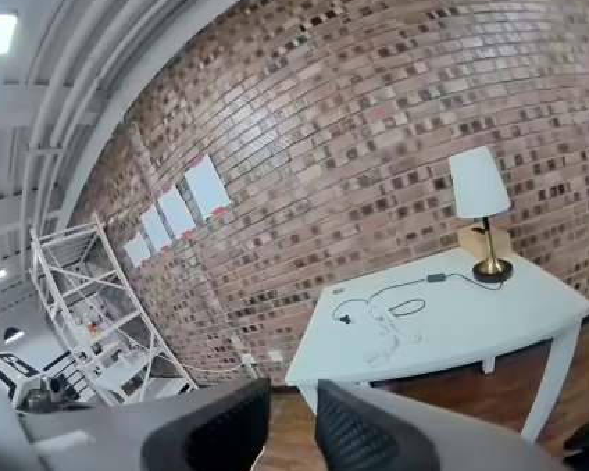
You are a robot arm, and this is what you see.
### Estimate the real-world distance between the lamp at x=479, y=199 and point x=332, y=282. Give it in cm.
Around 71.5 cm.

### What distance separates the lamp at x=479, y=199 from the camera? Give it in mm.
Around 454 mm.

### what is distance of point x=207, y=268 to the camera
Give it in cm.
Around 123.9 cm.

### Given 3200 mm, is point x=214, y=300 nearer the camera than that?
Yep.

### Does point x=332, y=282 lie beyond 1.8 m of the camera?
Nope.

